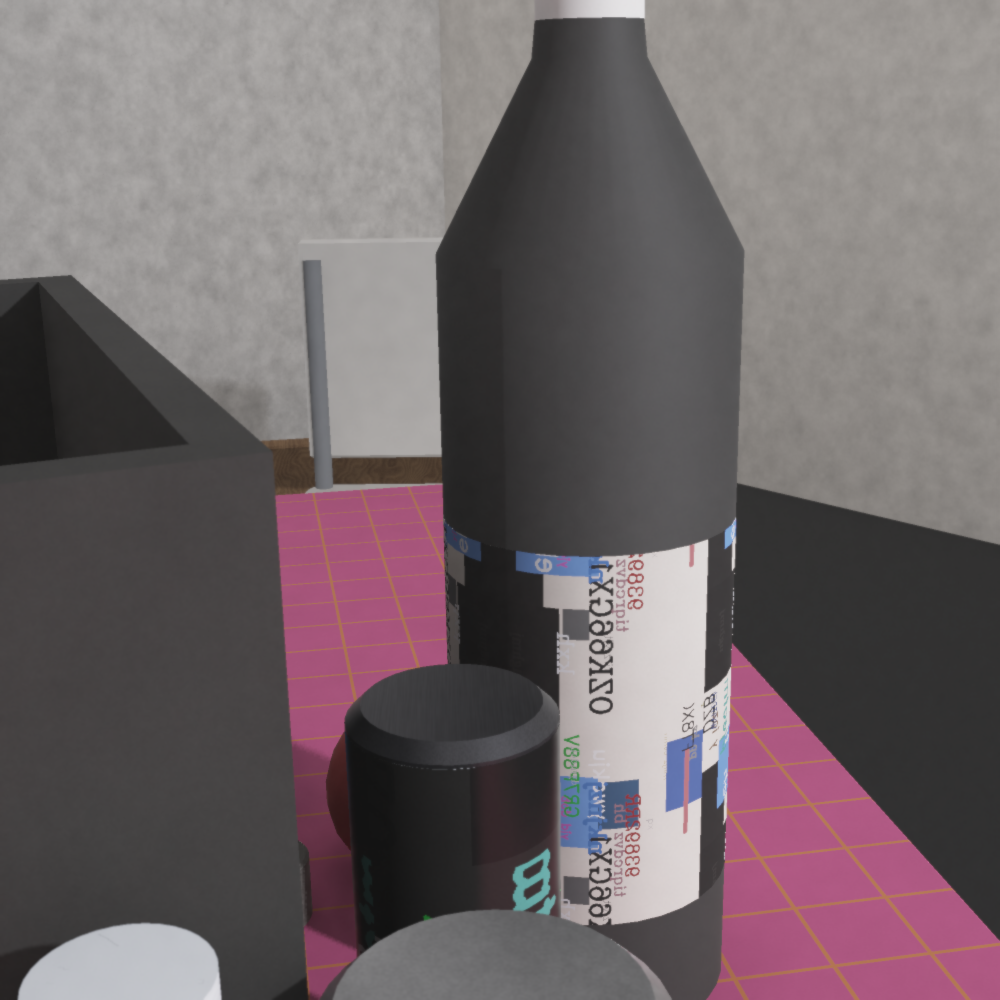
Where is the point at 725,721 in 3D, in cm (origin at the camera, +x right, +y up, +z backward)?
(6.8, -6.7, -42.5)

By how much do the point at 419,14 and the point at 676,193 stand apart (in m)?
4.182

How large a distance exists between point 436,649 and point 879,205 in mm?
2929

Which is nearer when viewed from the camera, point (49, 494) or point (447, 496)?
point (49, 494)

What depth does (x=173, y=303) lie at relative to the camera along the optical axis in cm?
391.2

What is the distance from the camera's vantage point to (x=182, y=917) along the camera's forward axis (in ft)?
0.834

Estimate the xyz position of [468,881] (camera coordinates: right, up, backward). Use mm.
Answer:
(-7, -90, -330)

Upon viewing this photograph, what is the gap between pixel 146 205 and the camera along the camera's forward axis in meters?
3.797

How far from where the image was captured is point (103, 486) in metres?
0.228

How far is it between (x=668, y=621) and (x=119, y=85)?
11.884ft

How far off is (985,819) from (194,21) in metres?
2.891

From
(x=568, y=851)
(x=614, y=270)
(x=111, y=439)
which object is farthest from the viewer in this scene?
(x=568, y=851)

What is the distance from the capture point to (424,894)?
1.087 feet

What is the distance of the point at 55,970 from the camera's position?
220 millimetres

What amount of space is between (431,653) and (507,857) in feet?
1.269

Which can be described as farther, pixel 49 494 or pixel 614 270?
pixel 614 270

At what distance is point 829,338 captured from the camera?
3562 mm

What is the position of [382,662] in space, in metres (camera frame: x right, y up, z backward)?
(-0.059, -0.082, -0.706)

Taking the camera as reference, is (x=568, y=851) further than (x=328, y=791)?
No

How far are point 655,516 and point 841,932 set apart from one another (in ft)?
0.613

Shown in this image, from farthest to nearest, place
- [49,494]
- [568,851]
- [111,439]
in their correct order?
[568,851] → [111,439] → [49,494]

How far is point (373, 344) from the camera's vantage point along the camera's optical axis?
2.173m

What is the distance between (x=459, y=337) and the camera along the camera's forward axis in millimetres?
385
